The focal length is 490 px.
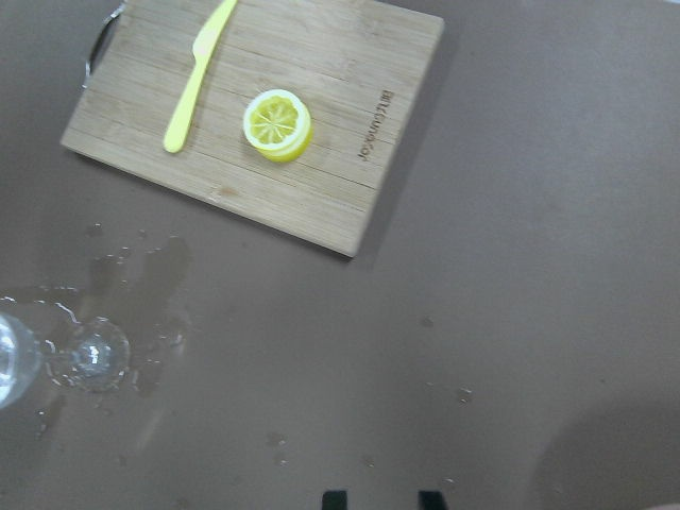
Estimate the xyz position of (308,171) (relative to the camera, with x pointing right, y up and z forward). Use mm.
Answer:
(-30, 76, 453)

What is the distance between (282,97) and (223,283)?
0.181 m

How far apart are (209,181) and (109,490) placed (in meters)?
0.303

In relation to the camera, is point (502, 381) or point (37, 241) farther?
point (37, 241)

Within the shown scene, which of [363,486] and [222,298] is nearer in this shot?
[363,486]

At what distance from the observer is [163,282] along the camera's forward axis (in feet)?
1.571

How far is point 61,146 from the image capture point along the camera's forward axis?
525 millimetres

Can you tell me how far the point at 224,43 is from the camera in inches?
19.30

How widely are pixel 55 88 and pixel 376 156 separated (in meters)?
0.371

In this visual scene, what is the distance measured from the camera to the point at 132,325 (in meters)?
0.477

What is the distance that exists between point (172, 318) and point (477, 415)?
29.1 centimetres

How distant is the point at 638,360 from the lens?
39.6 cm

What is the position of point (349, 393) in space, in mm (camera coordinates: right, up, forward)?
(7, -123, 431)

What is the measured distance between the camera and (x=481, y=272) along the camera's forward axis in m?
0.428

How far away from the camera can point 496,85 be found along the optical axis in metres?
0.453

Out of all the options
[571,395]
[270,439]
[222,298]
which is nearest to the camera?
[571,395]

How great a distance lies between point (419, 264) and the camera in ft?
1.439

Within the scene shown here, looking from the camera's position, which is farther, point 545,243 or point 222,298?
point 222,298

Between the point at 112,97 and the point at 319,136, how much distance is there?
0.740 feet

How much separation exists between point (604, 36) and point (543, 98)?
0.079 metres

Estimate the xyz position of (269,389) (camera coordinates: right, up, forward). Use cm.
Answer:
(-6.5, -12.3, 44.4)

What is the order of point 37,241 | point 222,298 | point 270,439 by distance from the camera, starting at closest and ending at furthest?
point 270,439, point 222,298, point 37,241

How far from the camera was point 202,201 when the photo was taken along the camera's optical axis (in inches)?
19.12
